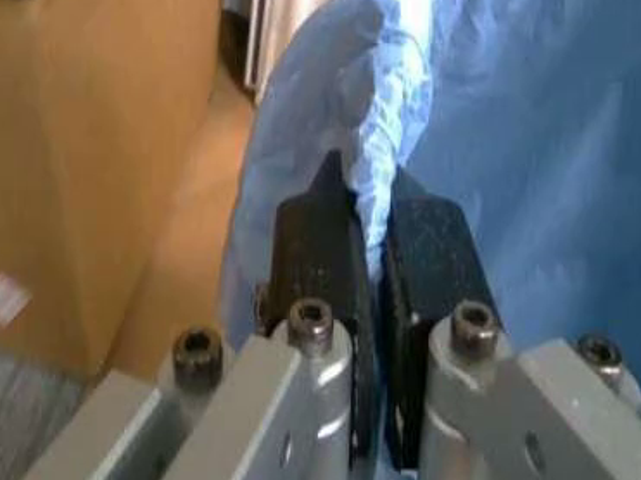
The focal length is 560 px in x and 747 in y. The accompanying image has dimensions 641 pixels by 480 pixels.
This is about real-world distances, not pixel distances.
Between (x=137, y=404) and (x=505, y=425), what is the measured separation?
2.07 inches

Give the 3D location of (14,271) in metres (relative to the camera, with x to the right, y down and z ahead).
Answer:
(-0.249, 0.019, 0.454)

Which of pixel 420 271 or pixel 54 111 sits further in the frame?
pixel 54 111

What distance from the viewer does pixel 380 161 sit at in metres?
0.105

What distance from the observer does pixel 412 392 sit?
3.81 inches

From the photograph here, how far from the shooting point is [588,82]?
7.77 inches

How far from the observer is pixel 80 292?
1.505 ft

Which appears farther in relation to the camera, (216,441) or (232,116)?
(232,116)

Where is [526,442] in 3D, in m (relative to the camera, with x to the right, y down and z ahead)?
(0.028, 0.020, 0.077)

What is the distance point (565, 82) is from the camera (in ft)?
0.650

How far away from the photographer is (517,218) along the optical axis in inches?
8.95

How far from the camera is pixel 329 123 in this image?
12.6 centimetres

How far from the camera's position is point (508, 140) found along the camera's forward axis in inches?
8.35

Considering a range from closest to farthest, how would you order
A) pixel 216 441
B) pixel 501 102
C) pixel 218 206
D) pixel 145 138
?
1. pixel 216 441
2. pixel 501 102
3. pixel 145 138
4. pixel 218 206

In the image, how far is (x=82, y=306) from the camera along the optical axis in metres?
0.467

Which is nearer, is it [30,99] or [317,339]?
[317,339]

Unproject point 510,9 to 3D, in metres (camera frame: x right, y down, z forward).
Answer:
(0.062, -0.056, 0.178)

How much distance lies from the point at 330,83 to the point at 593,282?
157 mm

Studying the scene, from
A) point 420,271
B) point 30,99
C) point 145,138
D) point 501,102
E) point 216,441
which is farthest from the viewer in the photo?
point 145,138

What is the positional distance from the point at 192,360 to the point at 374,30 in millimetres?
60

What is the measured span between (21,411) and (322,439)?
0.486 m

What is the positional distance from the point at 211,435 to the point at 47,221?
393mm

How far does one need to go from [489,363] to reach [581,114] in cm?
14.6
